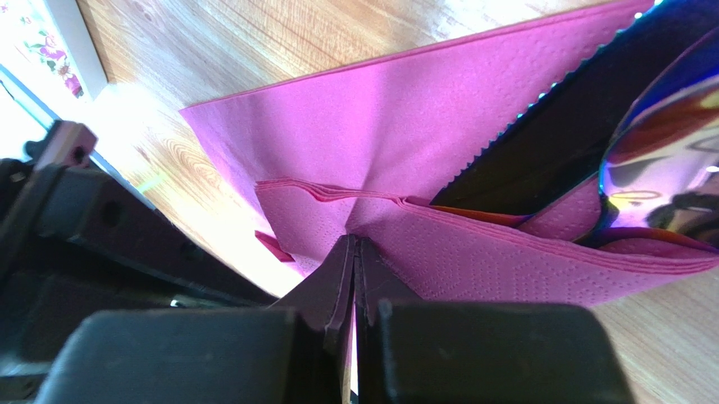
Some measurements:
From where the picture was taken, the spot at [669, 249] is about 7.0 centimeters away.
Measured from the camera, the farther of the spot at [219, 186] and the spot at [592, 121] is the spot at [219, 186].
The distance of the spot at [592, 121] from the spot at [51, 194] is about 13.1 centimeters.
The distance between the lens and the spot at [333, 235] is 15.1 centimeters.
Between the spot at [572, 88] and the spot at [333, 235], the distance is 10.4 centimeters.
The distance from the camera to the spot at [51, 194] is 9.7 centimeters.
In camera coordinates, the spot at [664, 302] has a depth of 8.2 centimeters.
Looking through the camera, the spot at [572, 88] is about 6.6 centimeters away.
